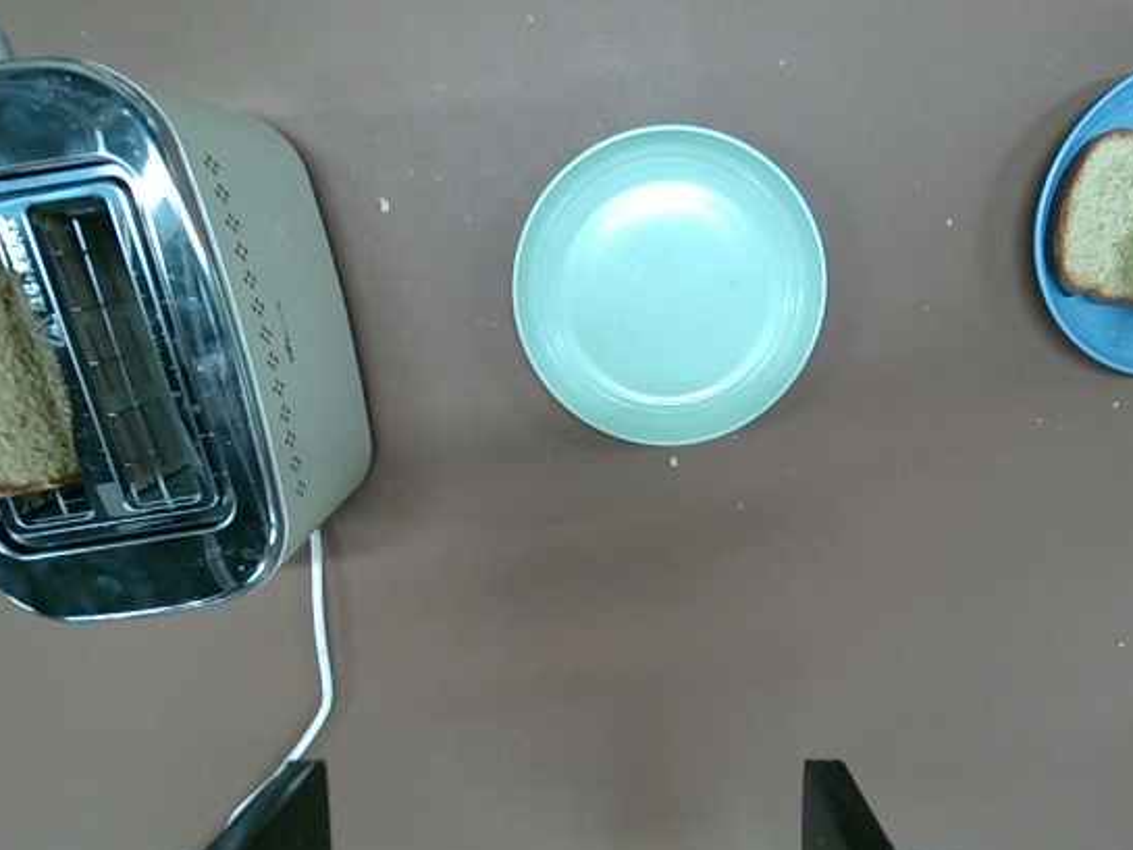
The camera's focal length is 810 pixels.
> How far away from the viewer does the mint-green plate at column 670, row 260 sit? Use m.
Roughly 0.521 meters from the viewpoint.
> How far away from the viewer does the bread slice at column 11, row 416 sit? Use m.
Roughly 0.357 meters from the viewpoint.
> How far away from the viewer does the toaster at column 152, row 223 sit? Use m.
Roughly 0.341 meters from the viewpoint.
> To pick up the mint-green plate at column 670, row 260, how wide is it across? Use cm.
Just about 19.8 centimeters.
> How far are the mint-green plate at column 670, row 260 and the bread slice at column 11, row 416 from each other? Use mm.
I get 364 millimeters.
